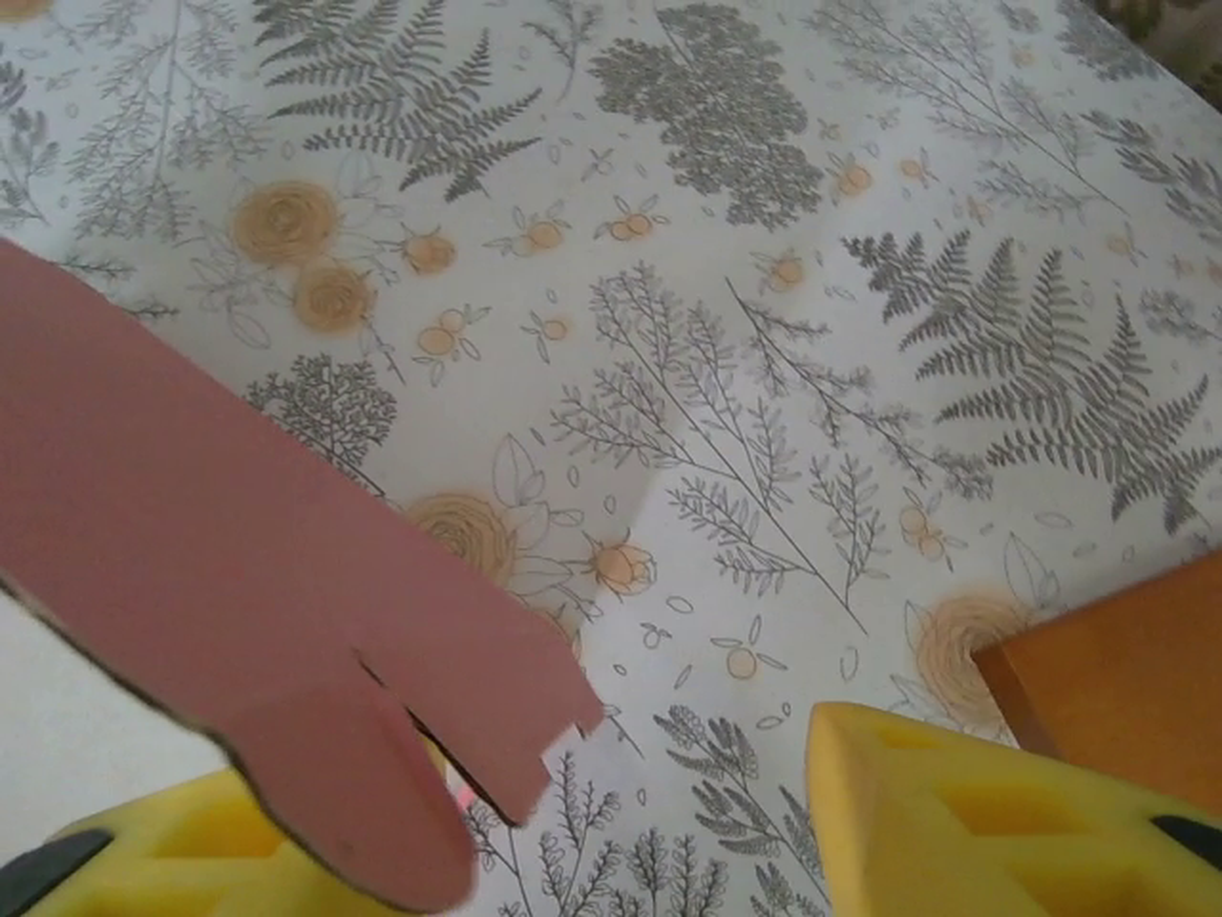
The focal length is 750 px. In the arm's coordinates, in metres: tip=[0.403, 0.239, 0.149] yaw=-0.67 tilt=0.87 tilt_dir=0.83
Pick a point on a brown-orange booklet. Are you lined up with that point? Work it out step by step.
Brown-orange booklet: pixel (1127, 669)
Spot straight below the gripper: (588, 774)
Offset right in the image ≈ 0.158 m
Offset up in the image ≈ 0.024 m
Image right, in the arm's axes = (cos(yaw), sin(yaw)) = (cos(-0.67), sin(-0.67)) = (0.784, -0.621)
Image up, in the arm's axes = (-sin(yaw), cos(yaw)) = (0.621, 0.784)
Move = offset right · image right + offset up · image up = 0.158 · (0.784, -0.621) + 0.024 · (0.621, 0.784) = (0.139, -0.079) m
Target = tip + move = (0.403, 0.239) + (0.139, -0.079) = (0.542, 0.160) m
Distance to move = √(0.139² + (-0.079)²) = 0.160 m
Lined up (within 0.02 m)? 0.160 ≥ 0.02, so no
